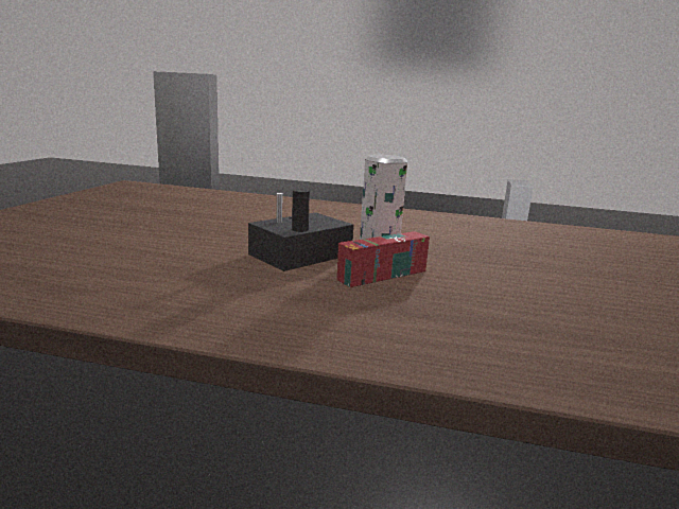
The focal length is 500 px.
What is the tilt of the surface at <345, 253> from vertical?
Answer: 0 degrees.
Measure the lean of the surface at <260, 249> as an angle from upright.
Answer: 0 degrees.
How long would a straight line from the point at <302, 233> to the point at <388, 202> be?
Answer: 11 cm.
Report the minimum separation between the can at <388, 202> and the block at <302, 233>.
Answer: 1 cm.
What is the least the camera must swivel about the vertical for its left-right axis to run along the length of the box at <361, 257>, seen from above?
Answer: 35 degrees.
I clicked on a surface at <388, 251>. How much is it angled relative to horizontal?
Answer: 90 degrees.
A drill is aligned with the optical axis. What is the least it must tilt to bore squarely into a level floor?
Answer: 72 degrees.
